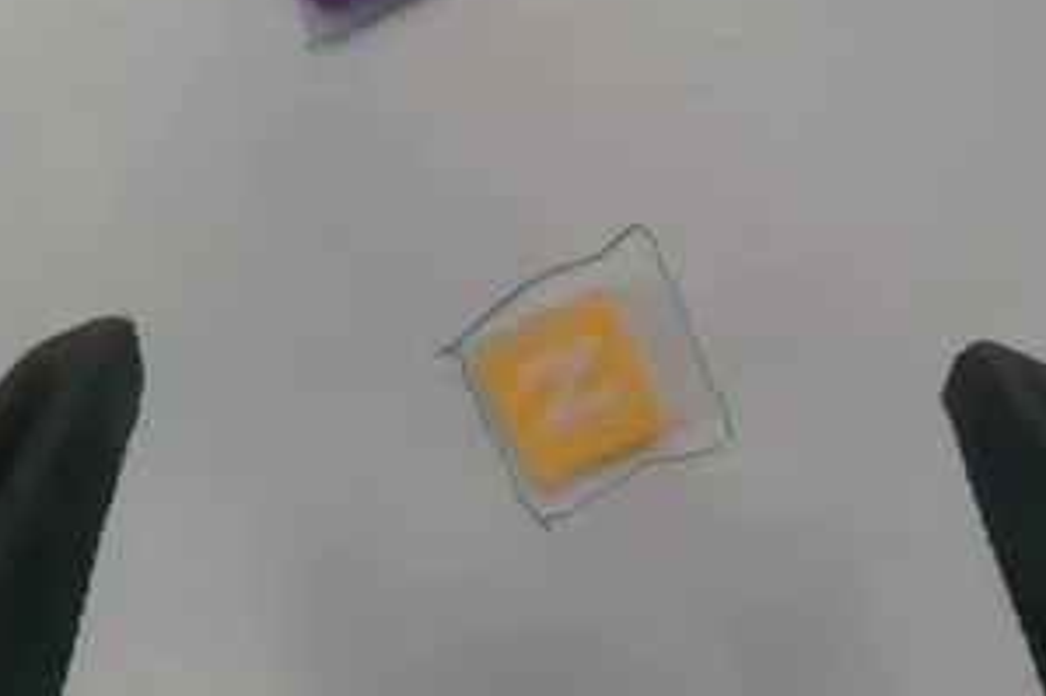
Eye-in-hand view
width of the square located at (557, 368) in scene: 33 millimetres.
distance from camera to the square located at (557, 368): 232 millimetres.
